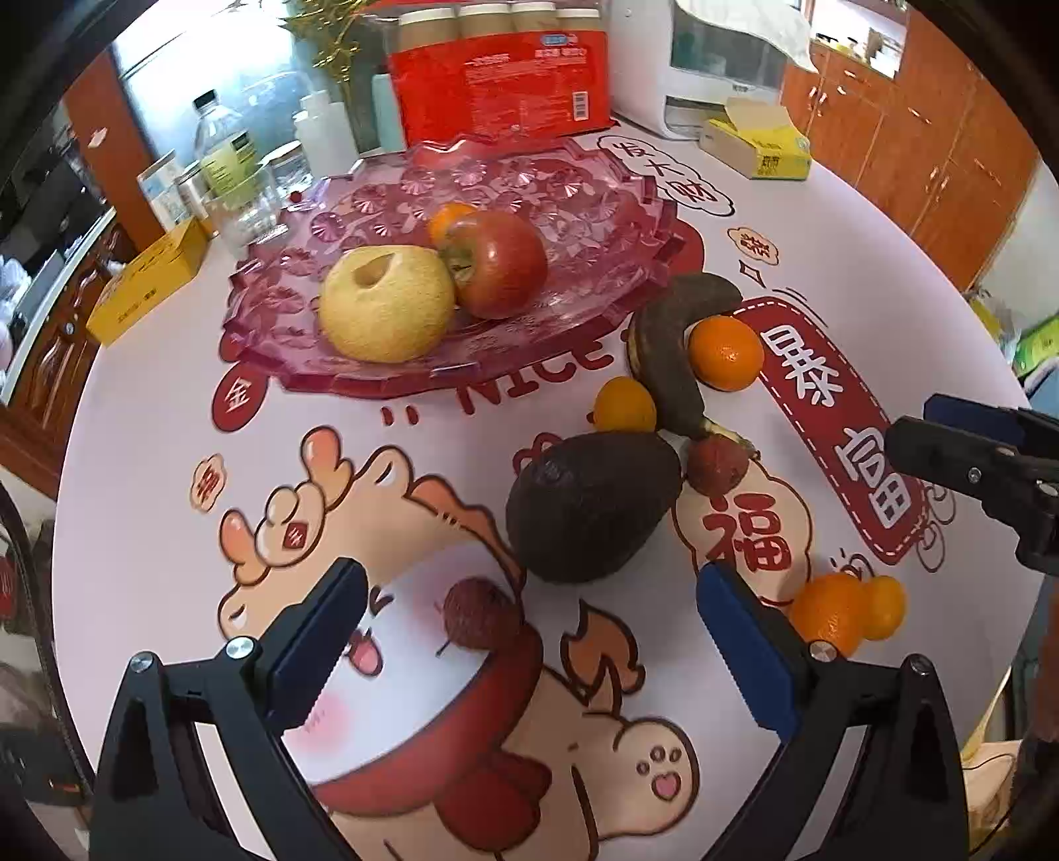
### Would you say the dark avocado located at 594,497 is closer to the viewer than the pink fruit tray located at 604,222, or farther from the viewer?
closer

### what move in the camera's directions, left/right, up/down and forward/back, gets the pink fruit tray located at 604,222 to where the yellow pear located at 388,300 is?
left by 4.5 inches, down by 3.2 inches and back by 2.7 inches

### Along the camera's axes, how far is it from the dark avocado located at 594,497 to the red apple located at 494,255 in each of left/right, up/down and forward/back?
left by 1.6 inches, up by 4.7 inches and forward by 2.0 inches

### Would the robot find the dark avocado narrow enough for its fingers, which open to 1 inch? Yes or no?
no

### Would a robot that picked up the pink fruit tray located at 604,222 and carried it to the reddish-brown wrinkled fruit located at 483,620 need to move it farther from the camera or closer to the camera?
closer

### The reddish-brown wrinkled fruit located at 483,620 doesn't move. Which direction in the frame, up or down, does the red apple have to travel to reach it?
down

